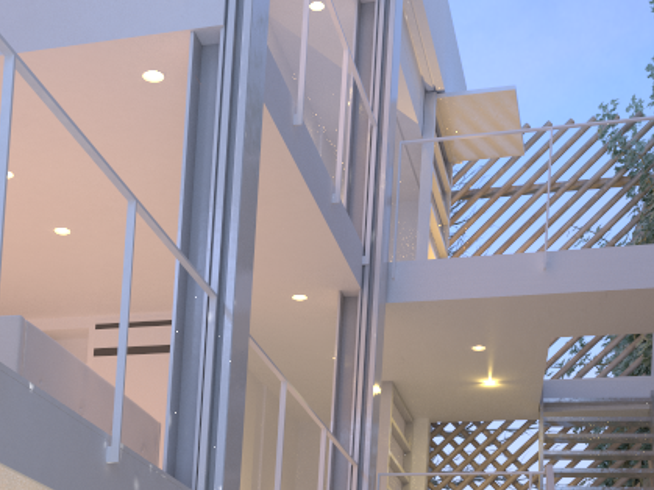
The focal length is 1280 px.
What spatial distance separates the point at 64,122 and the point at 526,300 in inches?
123

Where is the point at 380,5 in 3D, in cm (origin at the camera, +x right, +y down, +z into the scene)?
(18, -86, 562)

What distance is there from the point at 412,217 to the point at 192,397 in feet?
13.8

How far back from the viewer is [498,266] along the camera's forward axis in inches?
209

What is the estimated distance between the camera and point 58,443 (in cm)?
234

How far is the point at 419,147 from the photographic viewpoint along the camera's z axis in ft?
22.5

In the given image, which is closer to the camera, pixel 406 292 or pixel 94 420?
pixel 94 420

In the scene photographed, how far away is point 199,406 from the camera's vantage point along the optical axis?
3.18 metres

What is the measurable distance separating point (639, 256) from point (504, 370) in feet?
3.65

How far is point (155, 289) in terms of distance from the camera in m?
5.26

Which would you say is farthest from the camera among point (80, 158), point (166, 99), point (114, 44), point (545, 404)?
point (545, 404)

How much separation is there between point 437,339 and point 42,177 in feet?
6.79

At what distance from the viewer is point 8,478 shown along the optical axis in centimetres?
222

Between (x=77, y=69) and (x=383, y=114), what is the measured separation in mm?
1962

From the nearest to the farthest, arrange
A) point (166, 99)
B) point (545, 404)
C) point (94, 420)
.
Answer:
point (94, 420) < point (166, 99) < point (545, 404)

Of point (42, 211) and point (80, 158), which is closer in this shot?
point (80, 158)

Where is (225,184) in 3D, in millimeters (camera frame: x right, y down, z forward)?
(-253, -140, 3392)

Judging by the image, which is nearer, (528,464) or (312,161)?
(312,161)

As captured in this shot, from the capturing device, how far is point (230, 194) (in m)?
3.40

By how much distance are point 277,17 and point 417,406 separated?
202cm

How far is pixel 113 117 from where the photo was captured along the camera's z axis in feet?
13.0

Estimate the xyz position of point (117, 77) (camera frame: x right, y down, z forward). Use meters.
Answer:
(-0.57, -0.43, 3.76)

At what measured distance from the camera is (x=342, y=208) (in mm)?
4900
